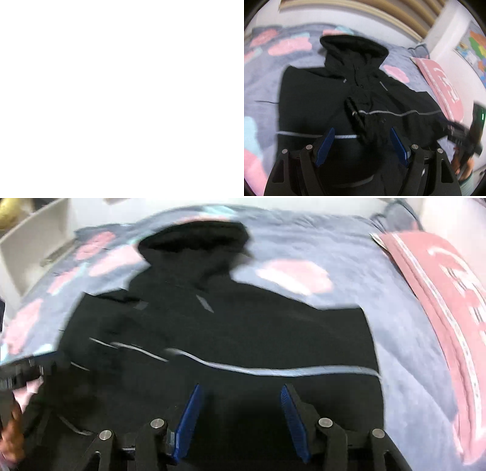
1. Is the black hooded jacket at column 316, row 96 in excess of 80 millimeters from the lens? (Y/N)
Y
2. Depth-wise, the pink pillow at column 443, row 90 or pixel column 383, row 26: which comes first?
the pink pillow at column 443, row 90
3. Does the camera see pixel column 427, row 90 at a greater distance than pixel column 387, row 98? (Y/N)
Y
